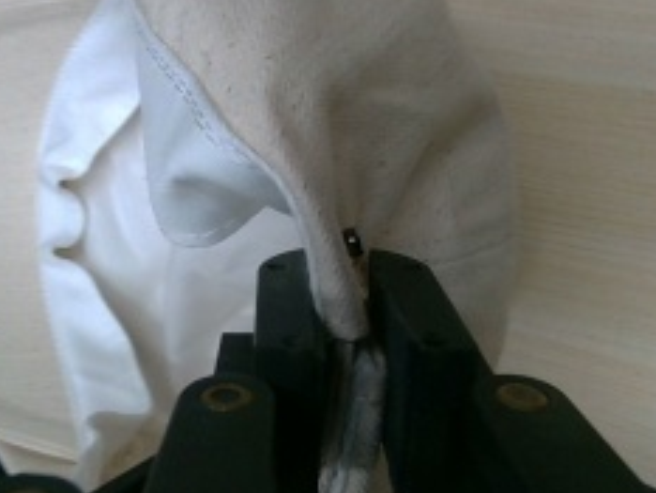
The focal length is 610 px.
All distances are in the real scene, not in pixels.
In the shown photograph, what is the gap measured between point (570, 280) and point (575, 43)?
0.073 meters

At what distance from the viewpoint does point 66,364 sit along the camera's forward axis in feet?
0.866

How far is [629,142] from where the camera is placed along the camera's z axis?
0.191 meters

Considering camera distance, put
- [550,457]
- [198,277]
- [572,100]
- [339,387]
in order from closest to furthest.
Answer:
[550,457]
[339,387]
[572,100]
[198,277]

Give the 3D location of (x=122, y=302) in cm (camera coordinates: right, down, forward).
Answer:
(-8.6, 2.4, 25.0)

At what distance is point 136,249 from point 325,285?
0.175 metres

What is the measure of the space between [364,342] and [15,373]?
0.831 ft

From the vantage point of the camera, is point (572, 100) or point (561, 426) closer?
point (561, 426)

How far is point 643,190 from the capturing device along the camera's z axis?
0.628ft

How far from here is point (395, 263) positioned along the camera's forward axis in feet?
0.343

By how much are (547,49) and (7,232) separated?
0.777 feet

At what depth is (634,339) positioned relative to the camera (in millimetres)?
198

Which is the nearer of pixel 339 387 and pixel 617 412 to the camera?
pixel 339 387

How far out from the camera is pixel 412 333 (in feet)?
0.259

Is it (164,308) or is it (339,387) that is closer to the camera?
(339,387)

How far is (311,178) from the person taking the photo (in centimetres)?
9.1

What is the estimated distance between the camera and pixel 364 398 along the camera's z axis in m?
0.088

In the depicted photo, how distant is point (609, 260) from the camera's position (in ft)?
0.647

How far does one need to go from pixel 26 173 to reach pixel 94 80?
60mm

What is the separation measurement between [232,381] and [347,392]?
0.071 feet

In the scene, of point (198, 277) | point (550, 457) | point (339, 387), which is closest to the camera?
point (550, 457)

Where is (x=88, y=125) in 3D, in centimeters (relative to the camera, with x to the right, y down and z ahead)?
(-9.7, -4.9, 24.3)

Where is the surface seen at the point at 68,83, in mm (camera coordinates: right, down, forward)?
(-105, -66, 242)
